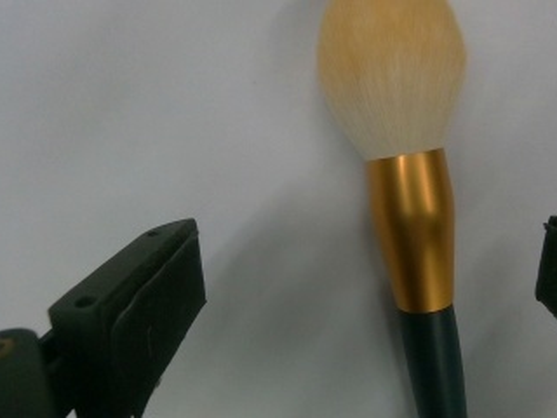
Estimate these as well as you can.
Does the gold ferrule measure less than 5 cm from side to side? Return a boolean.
True
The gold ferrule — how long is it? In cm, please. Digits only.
4.5
